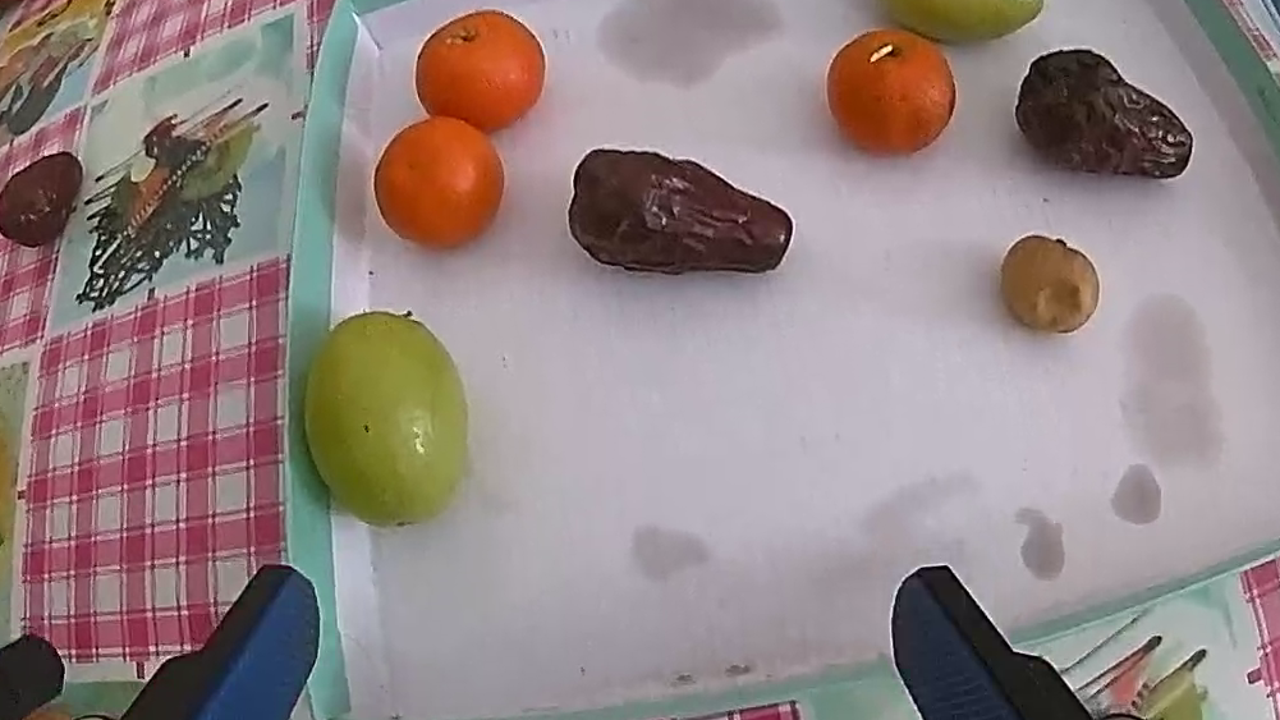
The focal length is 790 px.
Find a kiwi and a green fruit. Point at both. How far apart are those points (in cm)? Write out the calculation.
Kiwi: at (1047, 281), depth: about 15.4 cm
Green fruit: at (386, 408), depth: about 15.8 cm
Offset in the image plane: about 14.6 cm
Depth offset = 15.8 - 15.4 = 0.4 cm
Total distance = sqrt(offset in the image plane^2 + depth offset^2) = sqrt(14.6^2 + 0.4^2) = 14.6 cm
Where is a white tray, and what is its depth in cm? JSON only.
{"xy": [714, 472], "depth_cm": 17.2}
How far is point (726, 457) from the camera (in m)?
0.172
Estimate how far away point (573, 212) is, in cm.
18.0
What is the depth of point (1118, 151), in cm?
15.9
